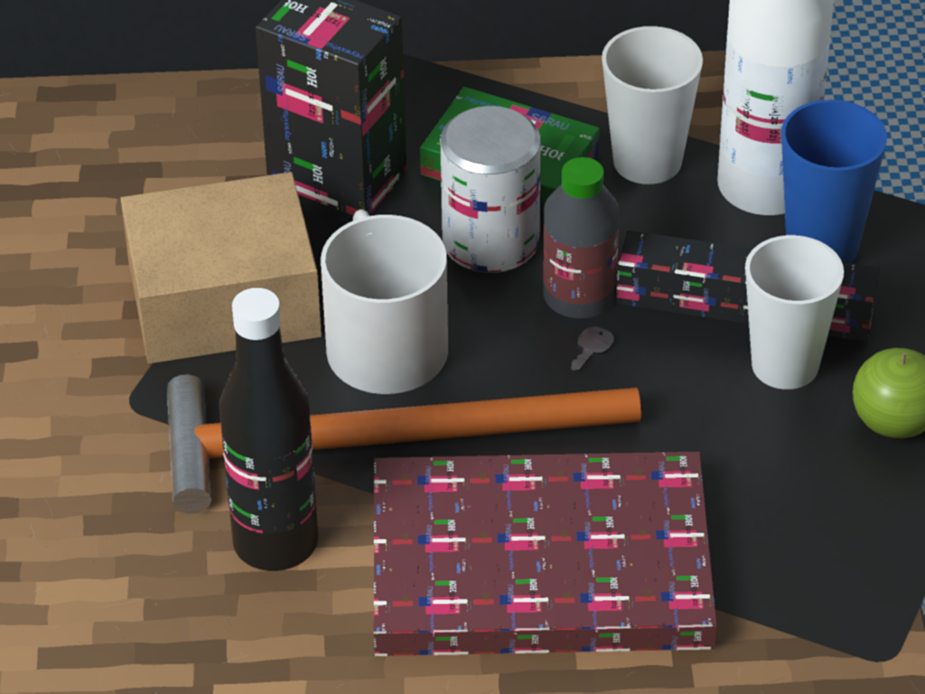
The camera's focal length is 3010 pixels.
camera depth of the key at column 592, row 345	2.22m.
camera range to the box at column 217, row 262	2.19m.
the point at column 383, row 17 camera depth	2.25m.
lens-to-bottle at column 581, row 242 distance	2.19m.
distance from the key at column 592, row 345 to the box at column 217, row 262	0.28m.
